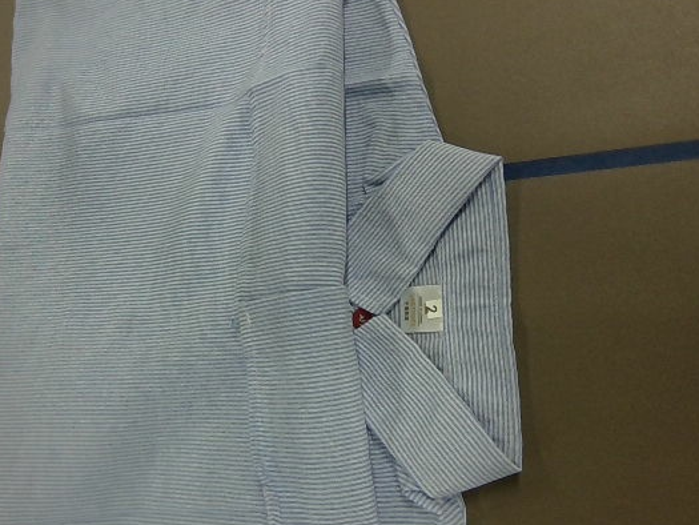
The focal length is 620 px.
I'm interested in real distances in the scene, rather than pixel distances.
- Measure the straight-line distance from pixel [12, 309] to pixel [372, 40].
- 12.1 in
- Pixel [571, 209] is how far from pixel [436, 305]?
- 3.4 in
- what depth is pixel [571, 209] at
- 12.9 in
- How far from the camera would you say pixel [113, 40] is?
- 17.8 in
